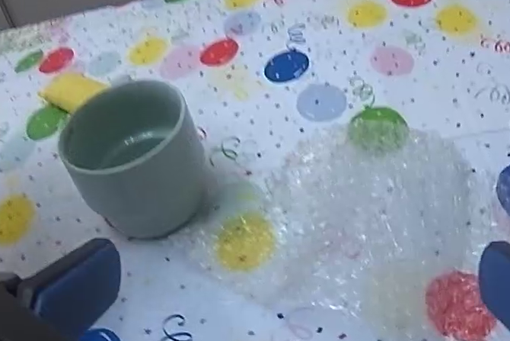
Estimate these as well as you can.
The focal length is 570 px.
- width of the green mug in scene: 81 millimetres.
- distance from the green mug located at (115, 137) to the yellow sponge located at (68, 89): 143 millimetres.
- camera range to the green mug: 383 millimetres.
